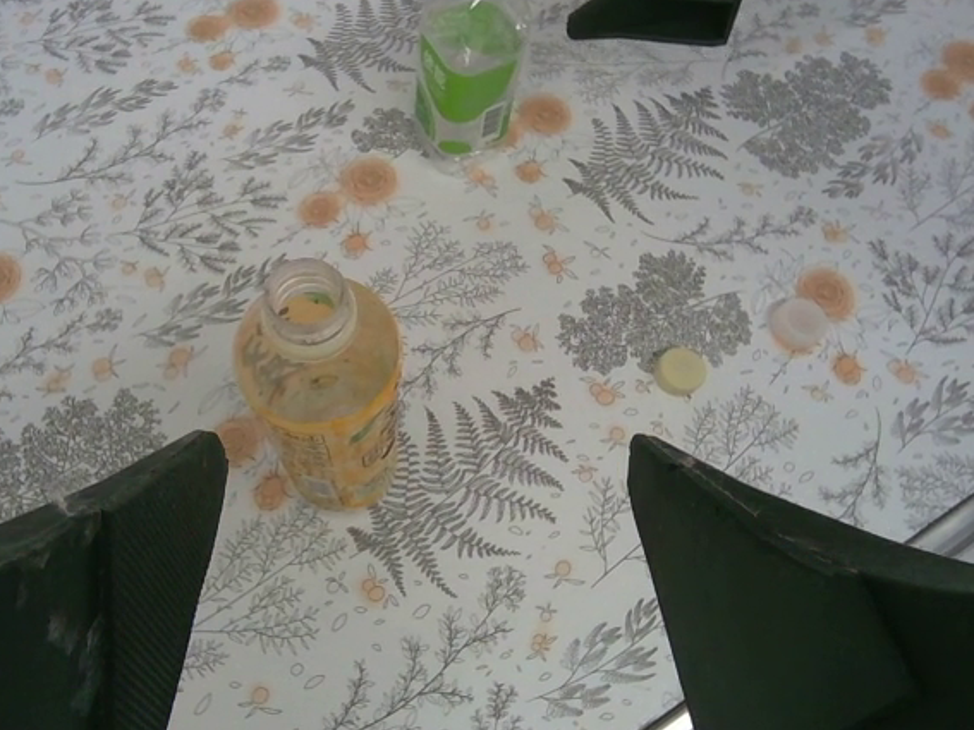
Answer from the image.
sideways alignment to the yellowish cap at pixel (679,370): 160 millimeters to the right.
sideways alignment to the white cap at pixel (797,322): 241 millimeters to the right.
closest to claw, the short green-labelled bottle at pixel (471,67) or the amber-yellow bottle at pixel (316,385): The amber-yellow bottle.
viewer distance to the yellowish cap at pixel (679,370): 421 millimeters.
